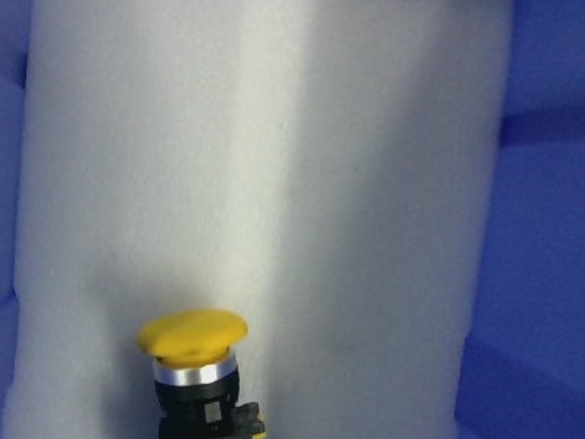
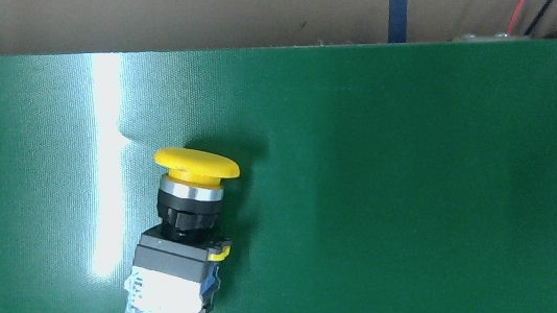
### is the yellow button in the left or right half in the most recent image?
left

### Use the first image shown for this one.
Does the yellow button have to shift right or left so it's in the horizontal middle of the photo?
right

